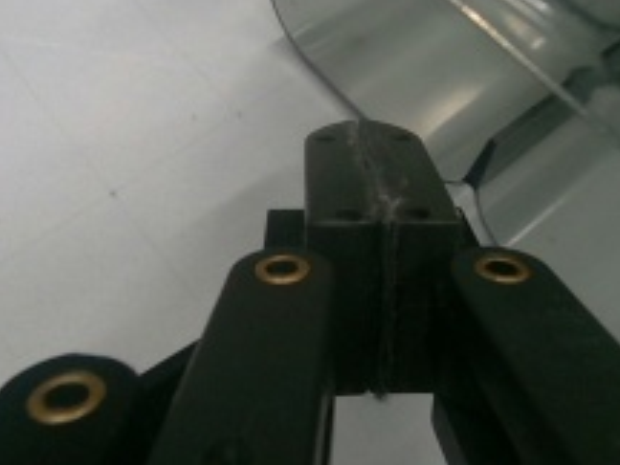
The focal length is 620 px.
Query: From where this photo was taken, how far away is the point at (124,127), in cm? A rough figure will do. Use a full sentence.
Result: From the viewpoint of this photo, the point at (124,127) is 13 cm away.
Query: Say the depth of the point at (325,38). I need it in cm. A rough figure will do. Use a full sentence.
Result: The depth of the point at (325,38) is 15 cm.
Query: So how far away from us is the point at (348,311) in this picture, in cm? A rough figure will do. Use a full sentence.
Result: The estimated depth of the point at (348,311) from the camera is 9 cm.
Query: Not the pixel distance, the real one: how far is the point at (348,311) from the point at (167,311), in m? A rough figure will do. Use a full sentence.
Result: The distance separating the point at (348,311) and the point at (167,311) is roughly 0.04 m.
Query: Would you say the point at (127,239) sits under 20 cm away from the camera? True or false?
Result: True.
